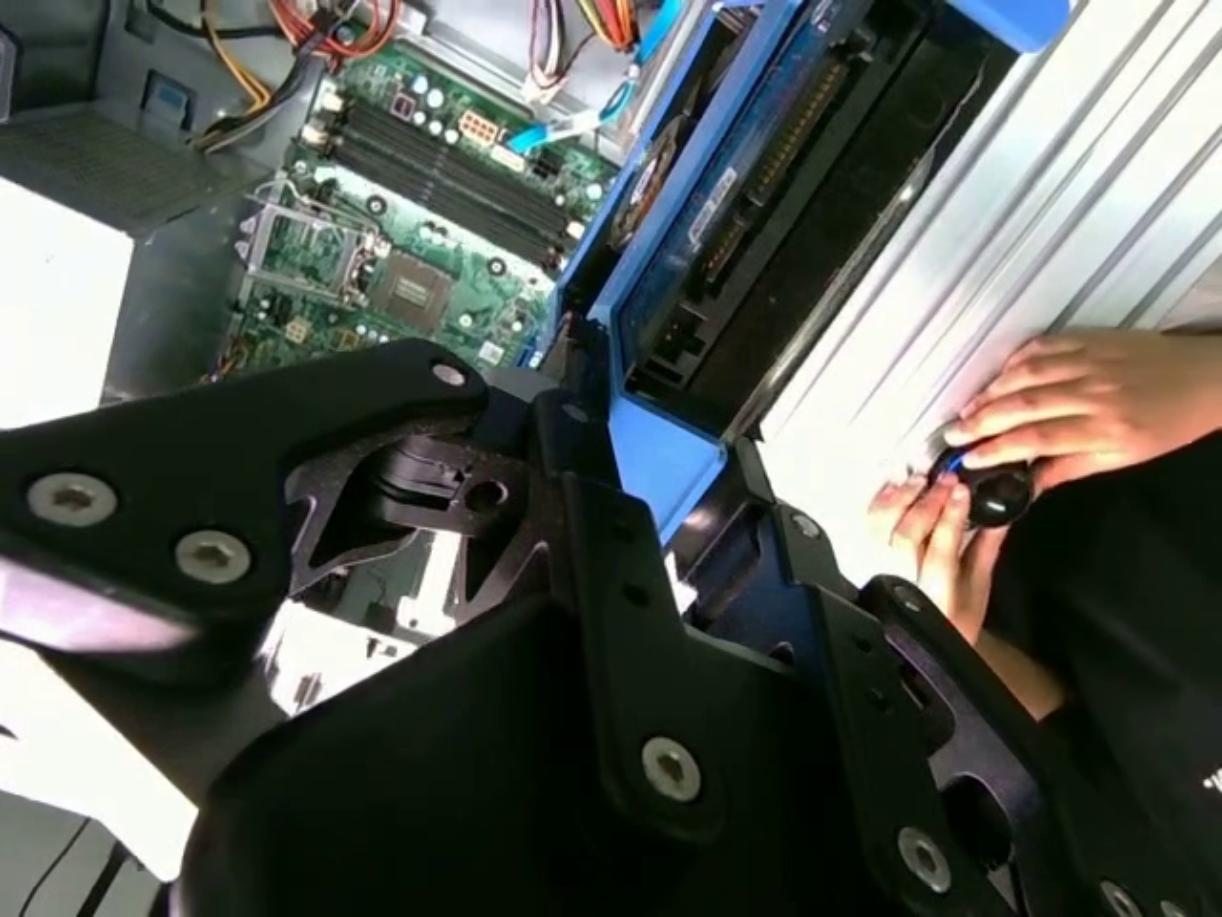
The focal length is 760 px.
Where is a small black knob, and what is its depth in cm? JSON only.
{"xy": [1003, 491], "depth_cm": 48.4}
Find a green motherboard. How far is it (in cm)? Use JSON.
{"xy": [367, 253], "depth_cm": 43.4}
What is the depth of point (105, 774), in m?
0.063
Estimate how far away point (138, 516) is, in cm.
6.5
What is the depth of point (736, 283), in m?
0.134
